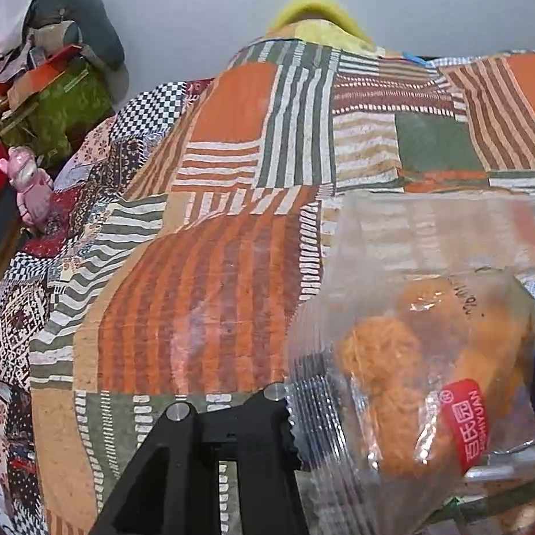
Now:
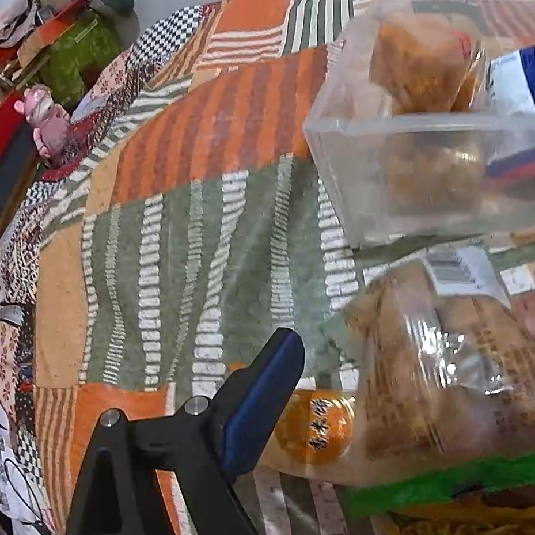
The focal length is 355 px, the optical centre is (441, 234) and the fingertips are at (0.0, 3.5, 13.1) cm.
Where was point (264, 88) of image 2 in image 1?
[235, 278]
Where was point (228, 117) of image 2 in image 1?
[202, 318]
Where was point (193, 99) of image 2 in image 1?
[168, 263]
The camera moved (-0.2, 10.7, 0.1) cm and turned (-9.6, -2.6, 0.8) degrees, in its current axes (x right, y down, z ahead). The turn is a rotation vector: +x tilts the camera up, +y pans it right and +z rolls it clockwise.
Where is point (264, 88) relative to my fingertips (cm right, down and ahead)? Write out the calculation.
Same point in image 1: (235, 278)
Lens distortion: too large to triangulate
Estimated depth ≈ 22.5 cm
Right of the camera ≈ -13.2 cm
Down from the camera ≈ -10.9 cm
From the fingertips = (right, down, depth) − fingertips = (-13.2, -10.9, 22.5) − (0.0, 3.5, 13.1) = (-13.2, -14.4, 9.4) cm
Between the fingers? no
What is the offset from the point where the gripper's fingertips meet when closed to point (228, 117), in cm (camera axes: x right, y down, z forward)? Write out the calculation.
Same point in image 1: (202, 318)
Lens distortion: too large to triangulate
Estimated depth ≈ 20.5 cm
Right of the camera ≈ -14.9 cm
Down from the camera ≈ -8.1 cm
From the fingertips = (right, down, depth) − fingertips = (-14.9, -8.1, 20.5) − (0.0, 3.5, 13.1) = (-14.9, -11.6, 7.4) cm
Between the fingers? no
